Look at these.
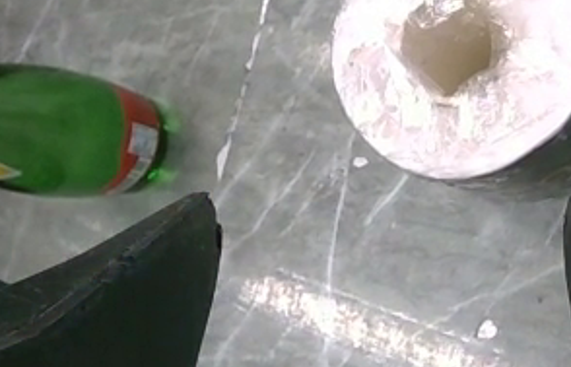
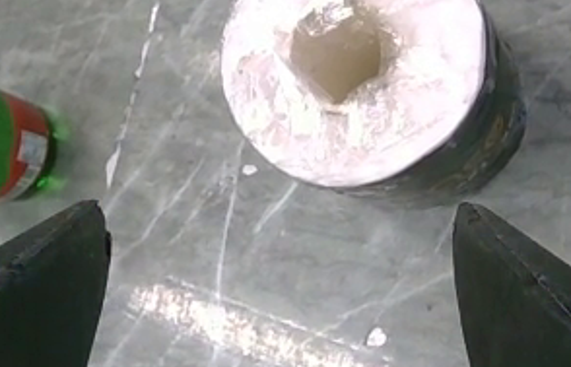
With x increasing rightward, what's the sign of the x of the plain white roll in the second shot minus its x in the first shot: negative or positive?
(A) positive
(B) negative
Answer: B
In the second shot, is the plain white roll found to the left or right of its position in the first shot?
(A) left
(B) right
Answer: A
